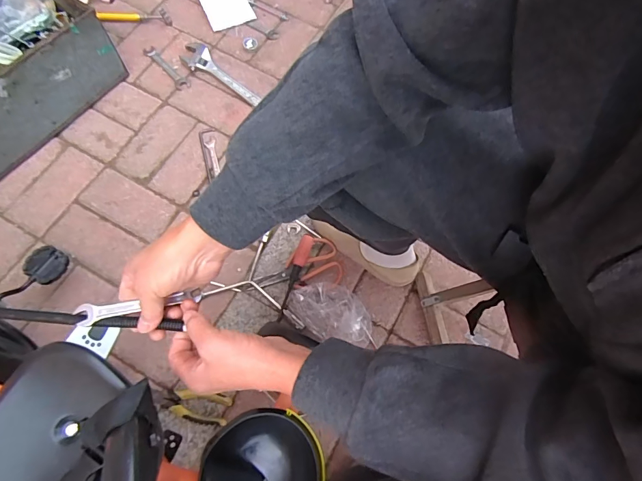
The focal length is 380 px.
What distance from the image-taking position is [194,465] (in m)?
0.625

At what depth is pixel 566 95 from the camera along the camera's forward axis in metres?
0.205

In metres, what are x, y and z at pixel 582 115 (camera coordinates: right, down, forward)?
(0.142, -0.068, 0.207)

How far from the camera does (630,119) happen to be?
0.701 feet

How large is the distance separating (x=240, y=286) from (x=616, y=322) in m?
0.618

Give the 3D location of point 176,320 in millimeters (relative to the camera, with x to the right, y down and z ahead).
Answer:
(-141, 79, 373)

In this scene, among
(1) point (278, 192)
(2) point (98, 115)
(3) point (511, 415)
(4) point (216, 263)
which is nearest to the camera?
(3) point (511, 415)

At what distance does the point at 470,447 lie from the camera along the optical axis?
26.2 centimetres

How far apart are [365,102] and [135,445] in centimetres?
30.0

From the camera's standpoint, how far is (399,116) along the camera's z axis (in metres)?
0.294

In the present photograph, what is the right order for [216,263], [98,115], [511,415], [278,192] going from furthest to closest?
1. [98,115]
2. [216,263]
3. [278,192]
4. [511,415]

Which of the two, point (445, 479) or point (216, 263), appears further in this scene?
point (216, 263)

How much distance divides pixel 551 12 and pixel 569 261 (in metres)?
0.172

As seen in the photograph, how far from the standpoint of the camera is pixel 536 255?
31.2 cm

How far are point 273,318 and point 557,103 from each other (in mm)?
609

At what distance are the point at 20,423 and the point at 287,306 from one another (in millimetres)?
428

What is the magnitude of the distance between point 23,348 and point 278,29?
86.9 cm

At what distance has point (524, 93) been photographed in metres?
0.234

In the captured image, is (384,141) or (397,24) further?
(384,141)

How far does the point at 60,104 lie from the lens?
0.781 metres

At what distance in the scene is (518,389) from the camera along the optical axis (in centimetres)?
26.8

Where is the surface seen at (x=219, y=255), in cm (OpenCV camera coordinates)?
(-9.3, 1.4, 34.8)
